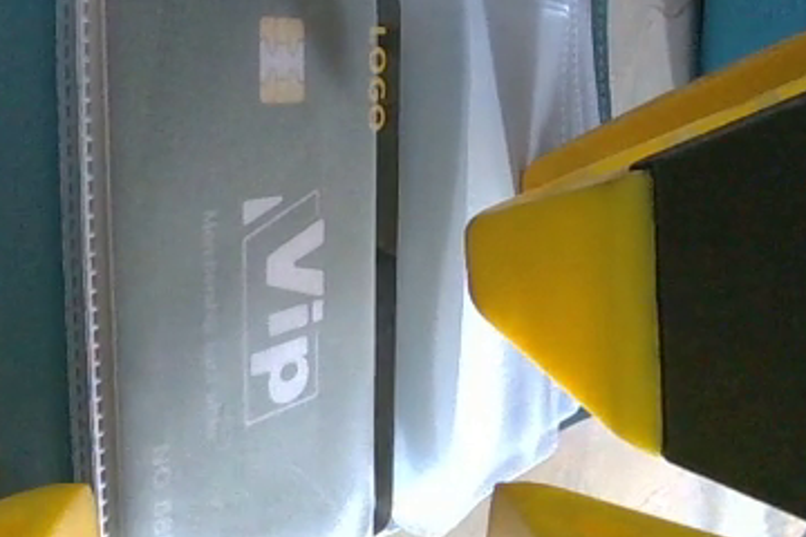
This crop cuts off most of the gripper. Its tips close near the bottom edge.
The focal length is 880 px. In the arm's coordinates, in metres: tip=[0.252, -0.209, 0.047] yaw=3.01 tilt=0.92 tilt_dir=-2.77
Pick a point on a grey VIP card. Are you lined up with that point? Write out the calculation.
Grey VIP card: at (242, 330)
Going straight down, the gripper lands at: (166, 485)
Error right in the picture ≈ 0.012 m
Error up in the picture ≈ 0.017 m
Picture right, in the arm's axes = (cos(yaw), sin(yaw)) = (cos(3.01), sin(3.01)) = (-0.991, 0.131)
Picture up, in the arm's axes = (-sin(yaw), cos(yaw)) = (-0.131, -0.991)
Move = error right · picture right + error up · picture up = 0.012 · (-0.991, 0.131) + 0.017 · (-0.131, -0.991) = (-0.014, -0.015) m
New position = tip + move = (0.252, -0.209) + (-0.014, -0.015) = (0.238, -0.224) m
Length of the move = √((-0.014)² + (-0.015)²) = 0.021 m
Lined up (within 0.02 m)? 0.021 ≥ 0.02, so no
